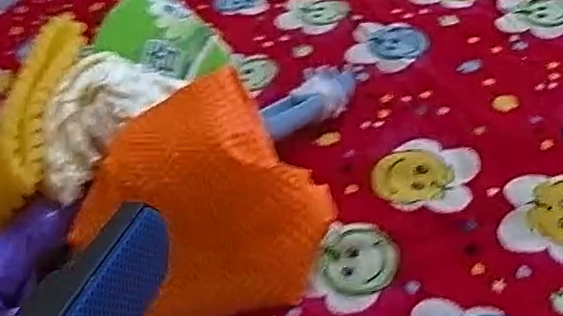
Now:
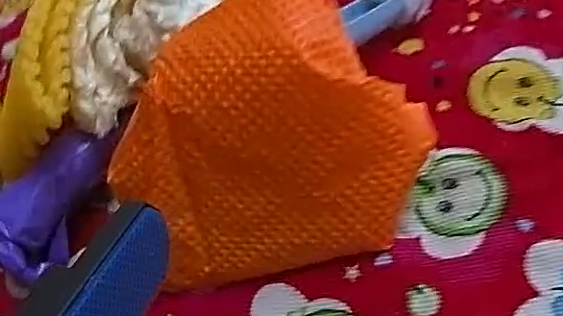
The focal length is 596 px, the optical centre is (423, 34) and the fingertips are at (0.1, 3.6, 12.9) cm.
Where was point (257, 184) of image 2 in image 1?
[192, 248]
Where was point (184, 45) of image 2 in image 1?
[135, 132]
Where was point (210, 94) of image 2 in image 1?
[155, 172]
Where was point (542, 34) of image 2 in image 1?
[440, 128]
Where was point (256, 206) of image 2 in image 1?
[190, 265]
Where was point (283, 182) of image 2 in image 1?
[212, 246]
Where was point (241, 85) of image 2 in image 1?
[178, 166]
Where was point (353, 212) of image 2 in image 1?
[268, 272]
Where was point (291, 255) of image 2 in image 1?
[219, 306]
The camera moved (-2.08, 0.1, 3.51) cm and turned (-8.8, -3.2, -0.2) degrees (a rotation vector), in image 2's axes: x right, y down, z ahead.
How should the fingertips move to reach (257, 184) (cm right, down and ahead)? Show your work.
Same point in image 1: (192, 248)
Lens distortion: too large to triangulate
Depth by eye ≈ 14.2 cm
Right of the camera ≈ -4.2 cm
Down from the camera ≈ 3.8 cm
Offset = (right, down, depth) - fingertips = (-4.2, 3.8, 14.2) - (0.1, 3.6, 12.9) = (-4.3, 0.2, 1.3) cm
Between the fingers? maybe
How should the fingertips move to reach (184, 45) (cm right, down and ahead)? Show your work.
Same point in image 1: (135, 132)
Lens distortion: too large to triangulate
Depth by eye ≈ 14.1 cm
Right of the camera ≈ -6.0 cm
Down from the camera ≈ 0.3 cm
Offset = (right, down, depth) - fingertips = (-6.0, 0.3, 14.1) - (0.1, 3.6, 12.9) = (-6.1, -3.3, 1.2) cm
Between the fingers? no
